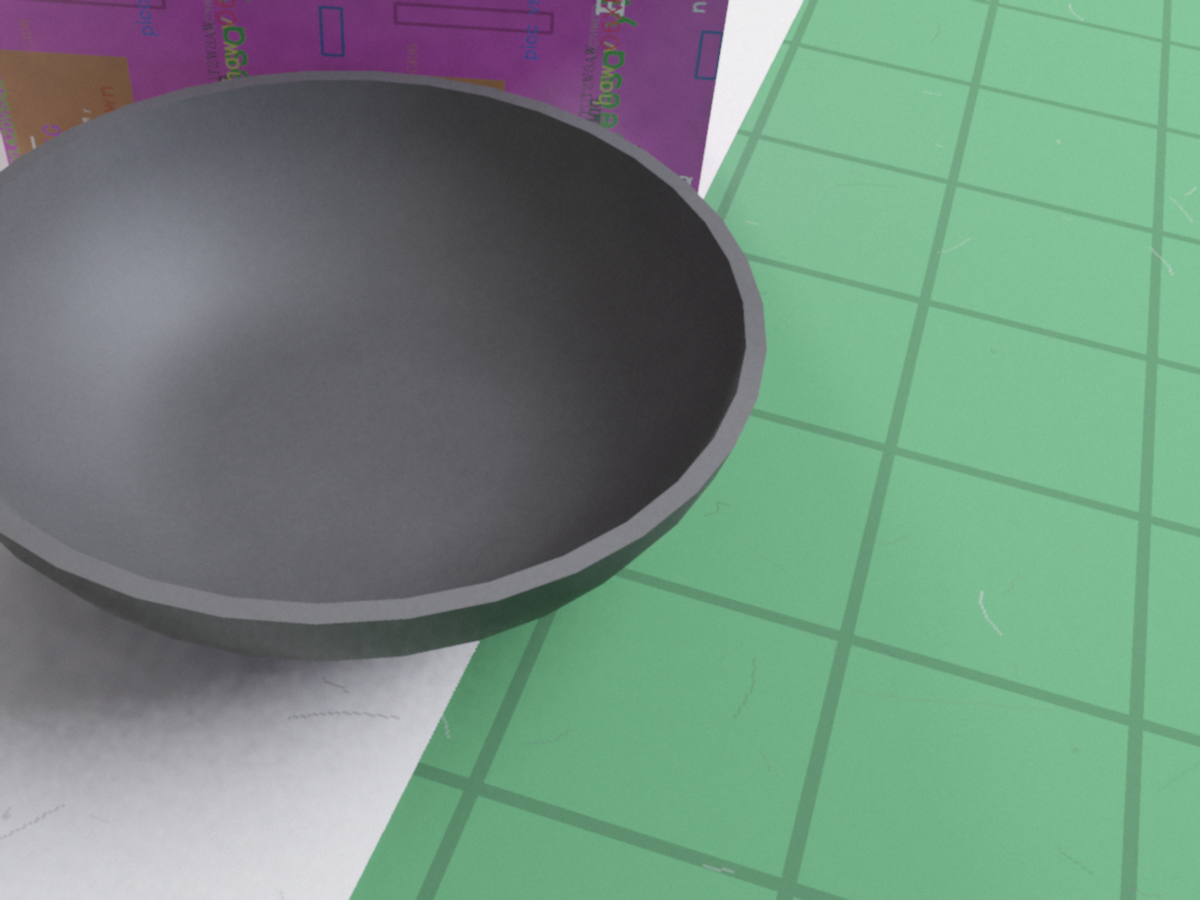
Question: Checking: how far is the bowl at x=357, y=361 from my camera right now?
1: 10.4 cm 2: 24.4 cm 3: 6.8 cm 4: 15.9 cm
Answer: 2

Question: Based on this photo, what's the distance between the bowl at x=357, y=361 and the point at x=197, y=578?
1: 5.4 cm 2: 8.8 cm
Answer: 1

Question: How far is the point at x=150, y=506 away from the point at x=552, y=515?
1: 10.7 cm 2: 6.0 cm
Answer: 2

Question: Let me know the depth of the point at x=150, y=506.
1: 9.9 cm 2: 4.5 cm 3: 21.7 cm
Answer: 3

Question: depth from camera for the point at x=0, y=153
1: 28.4 cm 2: 55.6 cm
Answer: 1

